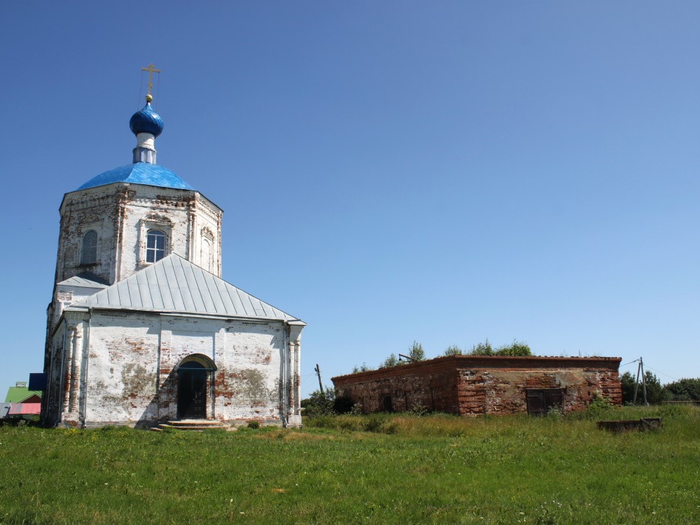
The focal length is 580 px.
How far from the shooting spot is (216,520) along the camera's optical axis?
19.8 feet

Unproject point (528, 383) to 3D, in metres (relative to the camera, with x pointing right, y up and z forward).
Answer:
(5.81, -3.96, 18.81)

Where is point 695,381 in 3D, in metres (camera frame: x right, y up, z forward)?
(23.12, -7.99, 38.53)

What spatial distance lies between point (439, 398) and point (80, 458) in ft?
39.3

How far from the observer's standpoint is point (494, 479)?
321 inches

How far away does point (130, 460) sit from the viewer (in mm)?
9258

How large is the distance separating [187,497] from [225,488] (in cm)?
59

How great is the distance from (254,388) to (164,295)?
4.12m

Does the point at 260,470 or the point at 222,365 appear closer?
the point at 260,470

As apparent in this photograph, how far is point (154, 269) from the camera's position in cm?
1972

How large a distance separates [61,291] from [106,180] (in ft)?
16.4

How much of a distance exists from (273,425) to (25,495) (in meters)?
11.7

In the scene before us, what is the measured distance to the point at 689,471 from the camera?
8.65 meters

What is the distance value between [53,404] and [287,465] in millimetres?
12397

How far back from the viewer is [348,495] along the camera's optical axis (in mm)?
7152

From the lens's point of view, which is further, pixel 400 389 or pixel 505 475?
pixel 400 389

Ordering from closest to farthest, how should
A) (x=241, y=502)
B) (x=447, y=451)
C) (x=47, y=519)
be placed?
1. (x=47, y=519)
2. (x=241, y=502)
3. (x=447, y=451)

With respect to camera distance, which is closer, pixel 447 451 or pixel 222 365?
pixel 447 451

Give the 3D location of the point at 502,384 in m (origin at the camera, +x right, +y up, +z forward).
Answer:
(4.89, -3.91, 18.45)

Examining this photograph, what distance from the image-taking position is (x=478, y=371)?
18223 millimetres

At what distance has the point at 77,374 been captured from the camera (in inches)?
636

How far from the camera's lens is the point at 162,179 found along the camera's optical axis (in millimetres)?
23567

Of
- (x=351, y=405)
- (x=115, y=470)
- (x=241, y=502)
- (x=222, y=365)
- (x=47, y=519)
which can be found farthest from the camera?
(x=351, y=405)
